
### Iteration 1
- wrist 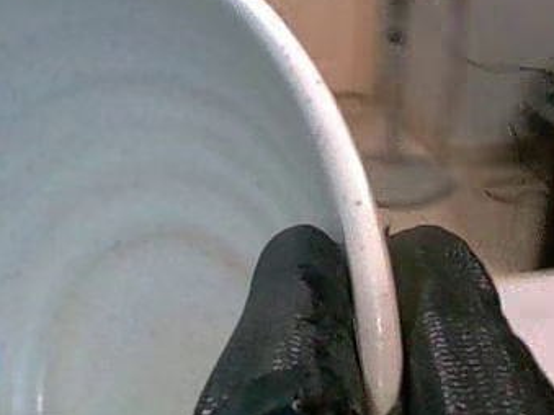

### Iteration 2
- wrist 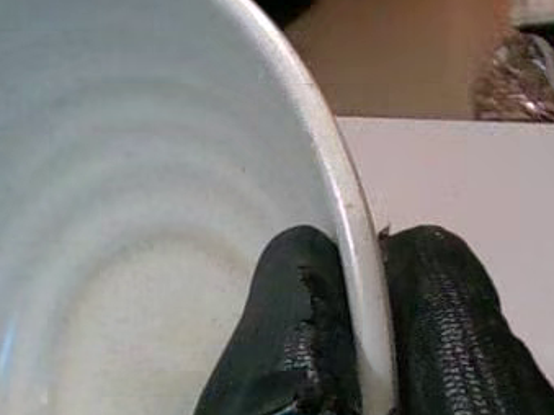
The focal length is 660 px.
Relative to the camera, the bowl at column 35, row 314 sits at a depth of 6.1 inches.
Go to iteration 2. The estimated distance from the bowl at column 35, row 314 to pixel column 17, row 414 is 0.9 inches.
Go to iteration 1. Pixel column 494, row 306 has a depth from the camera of 2.6 inches.
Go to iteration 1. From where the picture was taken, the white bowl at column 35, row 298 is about 5.8 inches away.
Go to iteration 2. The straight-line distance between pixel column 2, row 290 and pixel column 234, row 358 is 4.2 inches.
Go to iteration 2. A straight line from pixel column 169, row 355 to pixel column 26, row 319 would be 1.6 inches long.
